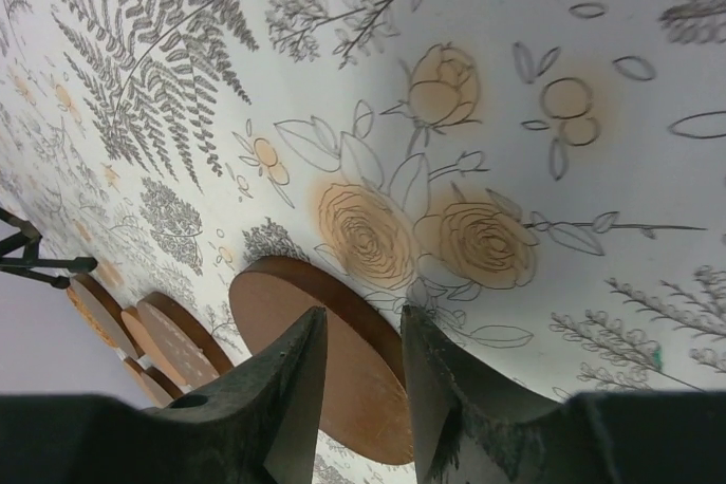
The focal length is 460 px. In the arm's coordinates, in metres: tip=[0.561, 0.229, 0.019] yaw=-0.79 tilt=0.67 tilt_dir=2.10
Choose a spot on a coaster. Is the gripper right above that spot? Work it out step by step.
Coaster: at (282, 285)
Spot straight below the gripper: (382, 297)
Gap right in the image ≈ -0.040 m
Gap up in the image ≈ -0.010 m (as if seen from straight overhead; perspective puts the point's pixel above the landing spot)
Image right, in the arm's axes = (cos(yaw), sin(yaw)) = (cos(-0.79), sin(-0.79)) = (0.704, -0.710)
Image up, in the arm's axes = (-sin(yaw), cos(yaw)) = (0.710, 0.704)
Move = gap right × image right + gap up × image up = -0.040 × (0.704, -0.710) + (-0.010) × (0.710, 0.704) = (-0.035, 0.021) m
New position = tip + move = (0.561, 0.229) + (-0.035, 0.021) = (0.526, 0.250) m
Length of the move = √((-0.035)² + 0.021²) = 0.041 m
Lined up (within 0.02 m)? 0.041 ≥ 0.02, so no
